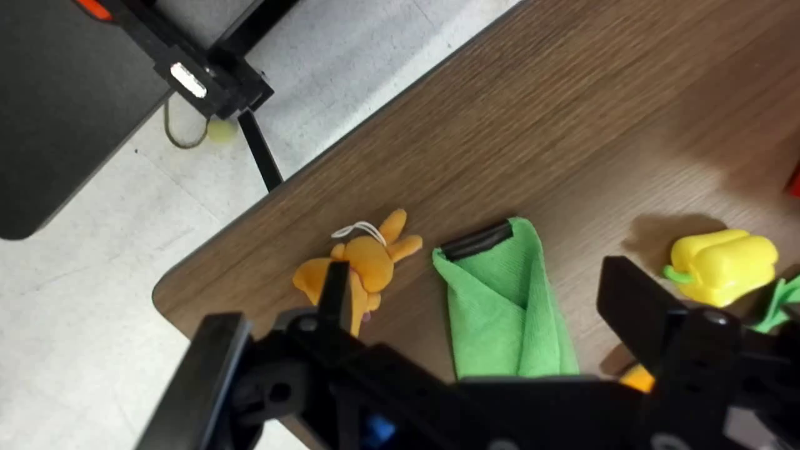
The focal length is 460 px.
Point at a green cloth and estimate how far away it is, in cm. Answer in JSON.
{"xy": [512, 341], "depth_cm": 33.2}
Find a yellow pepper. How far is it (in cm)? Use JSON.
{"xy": [723, 260], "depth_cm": 31.2}
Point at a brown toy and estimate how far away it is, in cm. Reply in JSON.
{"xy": [373, 252], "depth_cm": 30.7}
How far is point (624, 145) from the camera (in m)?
0.318
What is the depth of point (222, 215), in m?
1.033
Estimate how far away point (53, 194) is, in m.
0.281
